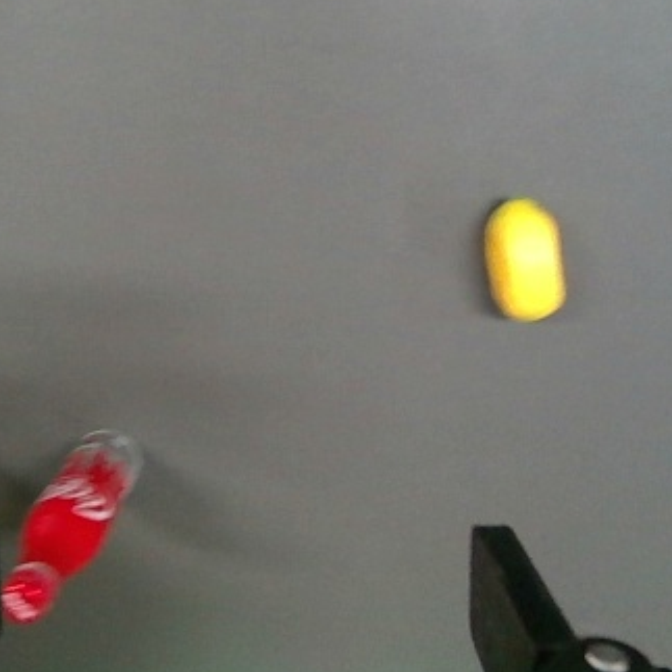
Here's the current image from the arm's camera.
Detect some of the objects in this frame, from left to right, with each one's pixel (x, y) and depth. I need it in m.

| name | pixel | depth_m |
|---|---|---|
| red soda bottle | [69, 523] | 0.522 |
| yellow capsule | [523, 246] | 0.530 |

